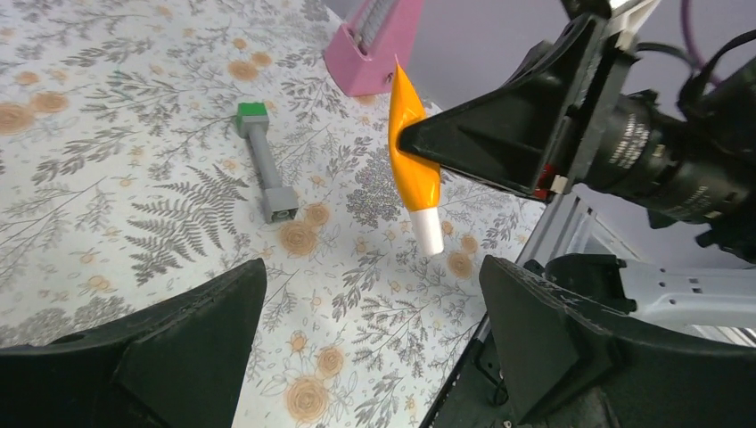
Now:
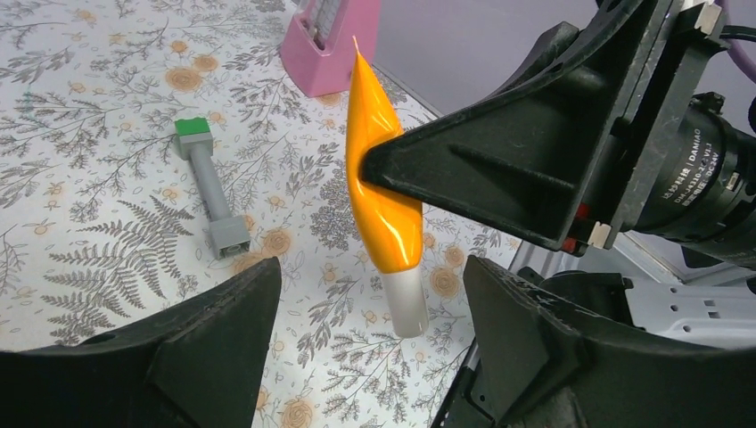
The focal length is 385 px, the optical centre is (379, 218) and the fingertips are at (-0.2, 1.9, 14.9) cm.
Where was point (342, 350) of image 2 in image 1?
[370, 311]
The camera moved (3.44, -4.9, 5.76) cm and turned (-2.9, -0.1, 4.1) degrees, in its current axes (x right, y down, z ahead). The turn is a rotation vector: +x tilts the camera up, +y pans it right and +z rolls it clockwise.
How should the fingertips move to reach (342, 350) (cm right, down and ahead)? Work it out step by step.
Match in image 1: (370, 311)
Lens distortion: small
Without the rotation = (370, 311) rotated by (2.9, 0.1, -4.1) degrees = (377, 291)
Parallax in y = 291 - 350 = -59 px
Pixels from centre = 291 - 218 = 73 px
Depth = (focal length × move down - pixels from centre × move ahead) / parallax = (385 × (-4.9) - 73 × 5.76) / (-59) = (-1886.5 - 420.48) / (-59) = -2306.98 / (-59) = 39.1 cm
Right of the camera ≈ -3.8 cm
Down from the camera ≈ 13.6 cm
Offset = (right, down, depth) - fingertips = (-3.8, 13.6, 39.1) - (-0.2, 1.9, 14.9) = (-3.6, 11.7, 24.2) cm
Between the fingers? no
